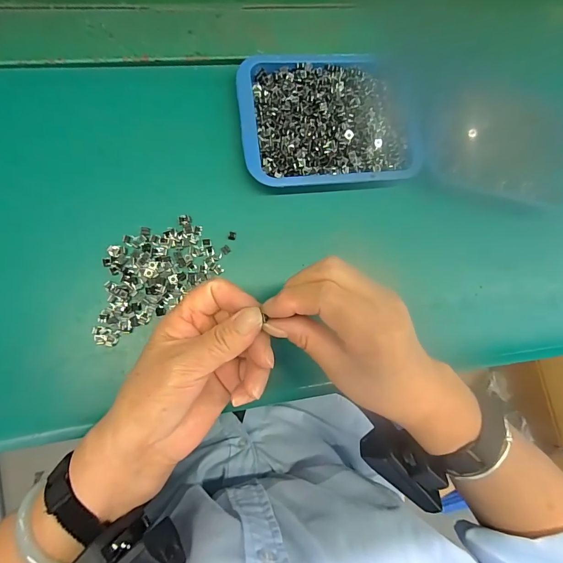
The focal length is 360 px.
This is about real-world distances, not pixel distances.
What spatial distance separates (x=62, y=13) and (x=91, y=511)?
382 mm

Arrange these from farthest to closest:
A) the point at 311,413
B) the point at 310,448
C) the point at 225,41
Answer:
the point at 311,413, the point at 310,448, the point at 225,41

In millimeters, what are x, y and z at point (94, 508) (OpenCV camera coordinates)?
(-111, 135, 215)

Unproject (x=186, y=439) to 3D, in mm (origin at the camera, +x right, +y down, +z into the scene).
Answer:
(-60, 99, 228)

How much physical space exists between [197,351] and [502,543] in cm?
25.1

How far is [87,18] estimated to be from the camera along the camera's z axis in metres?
0.310

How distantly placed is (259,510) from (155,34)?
15.74 inches

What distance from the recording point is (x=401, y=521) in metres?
0.253

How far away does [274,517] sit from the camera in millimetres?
261

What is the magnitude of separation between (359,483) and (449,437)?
0.110 m

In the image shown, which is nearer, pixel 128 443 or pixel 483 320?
pixel 128 443

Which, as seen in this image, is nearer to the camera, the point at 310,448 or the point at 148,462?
the point at 148,462

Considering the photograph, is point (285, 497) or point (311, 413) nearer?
point (285, 497)

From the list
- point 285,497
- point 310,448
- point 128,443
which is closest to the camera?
point 128,443

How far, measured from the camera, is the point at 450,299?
32.9 cm

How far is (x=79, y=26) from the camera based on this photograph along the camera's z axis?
30.8cm

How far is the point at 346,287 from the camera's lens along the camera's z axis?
19.9 centimetres

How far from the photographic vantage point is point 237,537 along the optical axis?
22.3 cm

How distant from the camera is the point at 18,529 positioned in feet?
0.718

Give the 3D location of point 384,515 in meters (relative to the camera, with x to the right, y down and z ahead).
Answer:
(0.074, 0.167, 0.259)

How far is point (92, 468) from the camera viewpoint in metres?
0.213

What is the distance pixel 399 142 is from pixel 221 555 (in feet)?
1.086

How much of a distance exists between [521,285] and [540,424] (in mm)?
850
